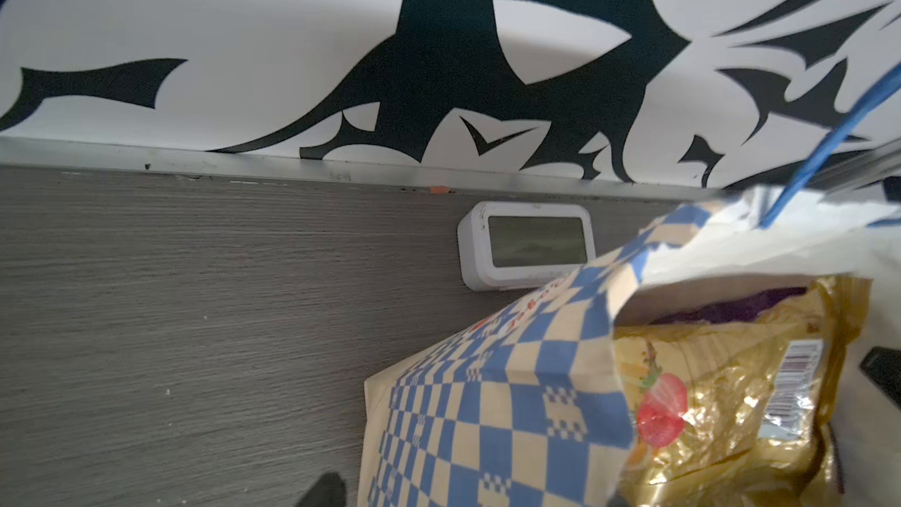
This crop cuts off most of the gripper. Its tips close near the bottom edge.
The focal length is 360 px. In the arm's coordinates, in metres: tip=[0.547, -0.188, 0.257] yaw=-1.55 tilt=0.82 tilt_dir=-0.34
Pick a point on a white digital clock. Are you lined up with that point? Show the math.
White digital clock: pixel (525, 244)
Where the gripper would land if lowered straight down: (431, 479)
Offset right in the picture ≈ 0.143 m
Offset up in the picture ≈ 0.160 m
Picture right, in the arm's axes = (cos(yaw), sin(yaw)) = (cos(-1.55), sin(-1.55)) = (0.021, -1.000)
Picture up, in the arm's axes = (-sin(yaw), cos(yaw)) = (1.000, 0.021)
Move = offset right × picture right + offset up × picture up = 0.143 × (0.021, -1.000) + 0.160 × (1.000, 0.021) = (0.163, -0.140) m
New position = tip + move = (0.547, -0.188) + (0.163, -0.140) = (0.710, -0.328) m
Distance to move = √(0.163² + (-0.140)²) = 0.215 m
Lined up (within 0.02 m)? 0.215 ≥ 0.02, so no
